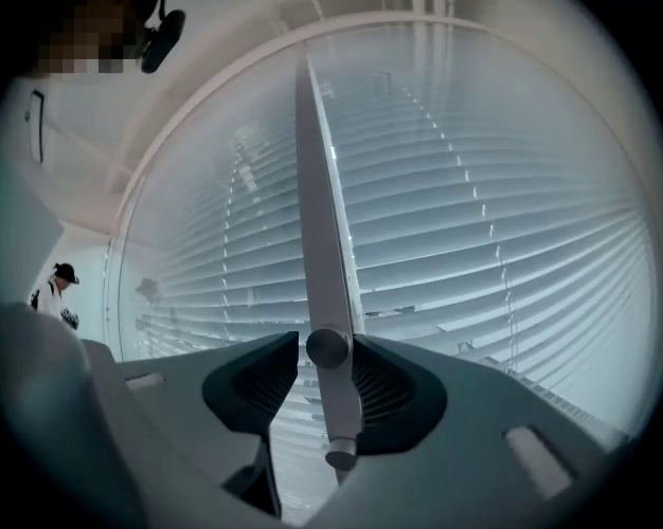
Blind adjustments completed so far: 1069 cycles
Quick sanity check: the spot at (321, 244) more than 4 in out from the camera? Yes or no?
yes
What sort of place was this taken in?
A pale indoor room with slatted blinds
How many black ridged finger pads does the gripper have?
Two
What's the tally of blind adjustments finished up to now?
1069 cycles
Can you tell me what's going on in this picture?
A gripper with black ridged fingers is in front of large, pale slatted blinds, with a long grey upright bar between its fingers. A person in a dark cap and light top is at the far left, and part of the top left corner is pixelated. The view is rounded with dark corners, as if through a fisheye lens.
